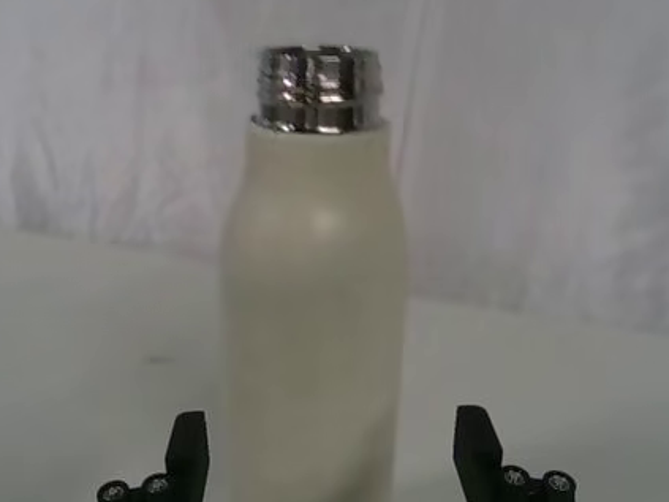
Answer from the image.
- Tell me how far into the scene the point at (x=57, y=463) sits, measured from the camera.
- Estimated at 347 mm.
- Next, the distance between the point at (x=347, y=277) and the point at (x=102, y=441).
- I'd say 259 mm.
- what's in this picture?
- A cream-colored bottle with a shiny metal neck stands on a pale surface between two black gripper fingers, with a whitish fabric-like backdrop behind it.
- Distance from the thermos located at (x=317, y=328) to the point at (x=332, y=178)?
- They're about 43 mm apart.
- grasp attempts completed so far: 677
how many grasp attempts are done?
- 677 grasp attempts
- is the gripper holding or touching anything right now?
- No, nothing.
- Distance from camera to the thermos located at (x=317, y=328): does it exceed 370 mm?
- No.
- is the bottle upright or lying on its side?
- It's standing upright.
